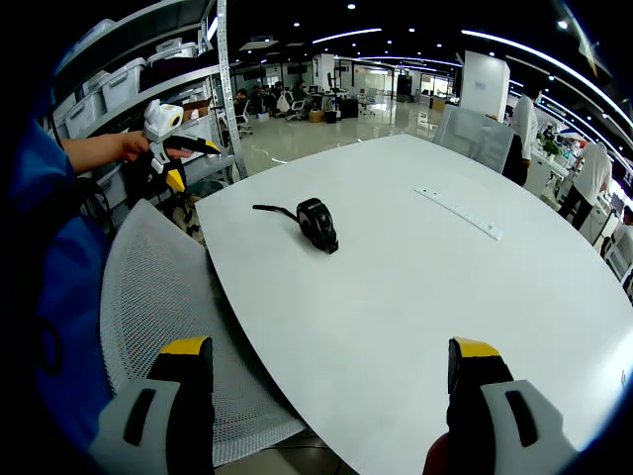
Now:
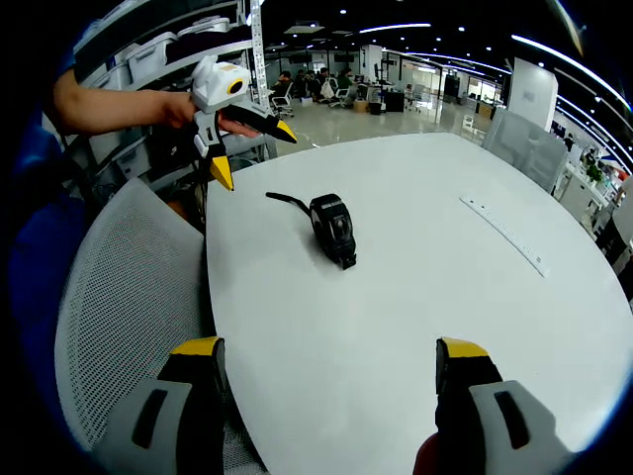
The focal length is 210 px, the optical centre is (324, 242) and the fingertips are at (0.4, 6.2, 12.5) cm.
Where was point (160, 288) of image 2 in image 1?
[180, 292]
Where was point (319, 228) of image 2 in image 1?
[307, 224]
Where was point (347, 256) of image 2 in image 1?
[331, 243]
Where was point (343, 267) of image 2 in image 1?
[329, 252]
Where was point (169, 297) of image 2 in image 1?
[191, 297]
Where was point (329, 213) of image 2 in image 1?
[314, 212]
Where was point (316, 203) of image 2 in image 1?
[303, 206]
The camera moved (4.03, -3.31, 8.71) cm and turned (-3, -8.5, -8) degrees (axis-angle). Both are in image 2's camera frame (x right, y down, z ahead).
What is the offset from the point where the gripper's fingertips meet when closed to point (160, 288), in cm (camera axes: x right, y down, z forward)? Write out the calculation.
Same point in image 1: (180, 292)
Lens distortion: too large to triangulate
Depth by eye ≈ 22.8 cm
Right of the camera ≈ -23.3 cm
Down from the camera ≈ 6.5 cm
Offset = (right, down, depth) − fingertips = (-23.3, 6.5, 22.8) − (0.4, 6.2, 12.5) = (-23.7, 0.3, 10.3) cm
Is that point where the fingertips would close? no
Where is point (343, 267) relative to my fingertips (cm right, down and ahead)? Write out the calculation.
Same point in image 1: (329, 252)
Lens distortion: small
Corrected for the turn = (329, 252) rotated by (3, 8.5, 8) degrees = (360, 244)
Disparity in y = 244 − 267 = -23 px
Pixels from centre = 244 − 242 = 2 px
Depth = (focal length × move down − pixels from centre × move ahead) ÷ disparity = (210 × (-3.31) − 2 × 8.71) ÷ (-23) = (-695.1 − 17.42) ÷ (-23) = -712.52 ÷ (-23) = 31.0 cm
Right of the camera = (x − centre x) × depth ÷ focal length = (343 − 324) × 31.0 ÷ 210 = 2.8 cm
Down from the camera = (y − centre y) × depth ÷ focal length = (267 − 242) × 31.0 ÷ 210 = 3.7 cm
Offset = (right, down, depth) − fingertips = (2.8, 3.7, 31.0) − (0.4, 6.2, 12.5) = (2.4, -2.5, 18.5) cm
Is that point where the fingertips would close? no
